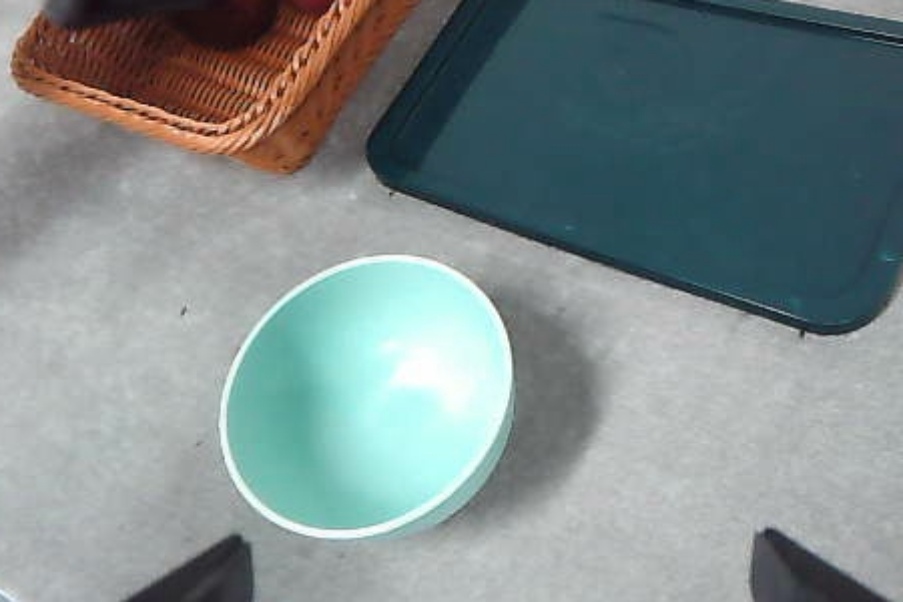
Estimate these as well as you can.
how much sideways and how much vertical for the gripper to target the dark flat tray seen at x=677, y=137
Report lengths in centimetres. Leave out the unit. Positive means left and up.

(-8.3, 0.8)

Tell me the sideways distance I'd have to cover to line up with the bowl seen at x=370, y=396. Report lengths in centimetres. Leave out the unit. Positive means left.

6.0

Find the depth of the dark flat tray seen at x=677, y=137. Report lengths in centimetres. Leave out the unit.

43.2

How far does the camera sit from the bowl seen at x=370, y=396? Report lengths in centimetres. Leave out the unit.

41.0

